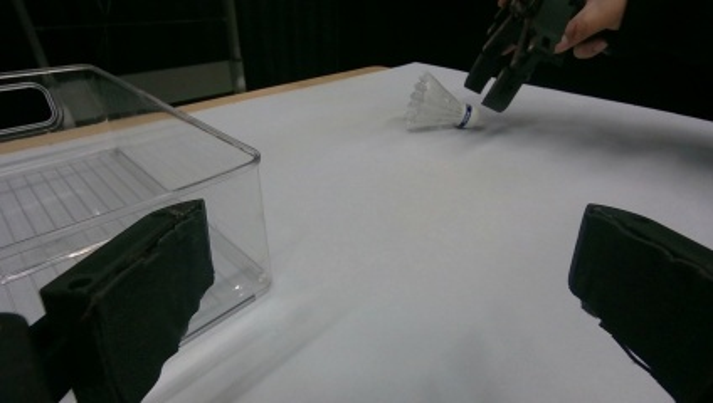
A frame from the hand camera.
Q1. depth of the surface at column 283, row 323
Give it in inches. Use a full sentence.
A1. Measured from the camera, the surface at column 283, row 323 is 7.1 in away.

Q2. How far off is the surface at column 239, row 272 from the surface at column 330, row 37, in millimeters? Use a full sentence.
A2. Between the surface at column 330, row 37 and the surface at column 239, row 272, the distance is 1892 mm.

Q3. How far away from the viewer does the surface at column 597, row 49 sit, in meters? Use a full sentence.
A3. The surface at column 597, row 49 lies at roughly 0.363 m from the camera.

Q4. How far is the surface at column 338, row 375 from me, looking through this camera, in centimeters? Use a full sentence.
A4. Measured from the camera, the surface at column 338, row 375 is 15.8 cm away.

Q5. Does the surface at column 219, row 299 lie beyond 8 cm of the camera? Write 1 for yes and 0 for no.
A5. 1

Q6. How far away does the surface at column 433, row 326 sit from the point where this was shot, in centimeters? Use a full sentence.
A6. In this image, the depth of the surface at column 433, row 326 is roughly 18.2 cm.

